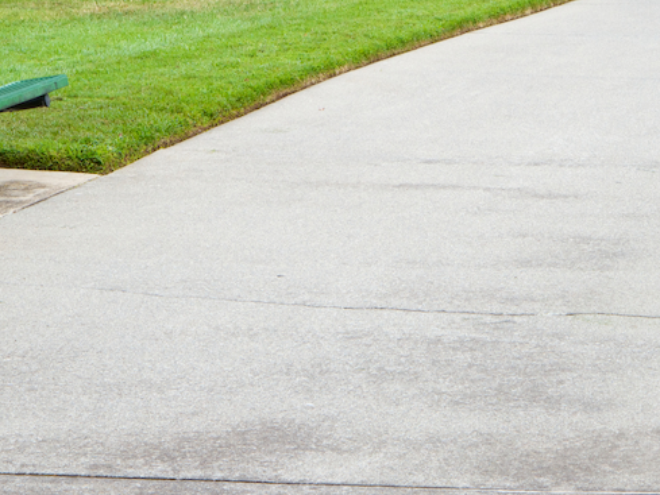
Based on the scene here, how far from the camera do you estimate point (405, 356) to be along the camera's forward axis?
4.99m

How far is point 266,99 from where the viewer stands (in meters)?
9.90

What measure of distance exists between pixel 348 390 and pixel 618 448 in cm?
94

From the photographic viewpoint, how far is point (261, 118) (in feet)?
30.8

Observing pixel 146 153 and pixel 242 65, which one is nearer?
pixel 146 153

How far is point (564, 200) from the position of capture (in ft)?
23.4

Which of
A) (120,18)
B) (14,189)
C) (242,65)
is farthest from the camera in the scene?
(120,18)

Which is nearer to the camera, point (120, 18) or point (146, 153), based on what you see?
point (146, 153)

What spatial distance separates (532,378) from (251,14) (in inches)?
392

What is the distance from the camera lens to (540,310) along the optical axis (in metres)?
5.46

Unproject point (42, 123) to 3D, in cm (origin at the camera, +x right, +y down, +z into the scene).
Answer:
(-175, -76, 900)

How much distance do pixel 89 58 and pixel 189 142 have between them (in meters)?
3.32

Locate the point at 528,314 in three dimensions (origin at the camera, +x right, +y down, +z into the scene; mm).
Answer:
(742, 253, 5420)

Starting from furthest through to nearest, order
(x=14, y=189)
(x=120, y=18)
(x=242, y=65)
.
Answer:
(x=120, y=18)
(x=242, y=65)
(x=14, y=189)

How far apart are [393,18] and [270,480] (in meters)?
9.60

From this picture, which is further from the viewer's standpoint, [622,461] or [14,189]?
[14,189]

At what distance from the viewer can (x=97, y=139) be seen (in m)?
8.45

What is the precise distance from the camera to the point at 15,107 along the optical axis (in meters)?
8.38

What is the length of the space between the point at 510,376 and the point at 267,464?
102 cm

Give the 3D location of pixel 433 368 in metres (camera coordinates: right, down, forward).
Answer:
(0.35, 0.41, 4.86)

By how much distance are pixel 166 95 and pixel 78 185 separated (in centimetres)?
215

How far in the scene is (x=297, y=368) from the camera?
4902mm

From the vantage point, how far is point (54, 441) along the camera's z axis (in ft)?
14.2
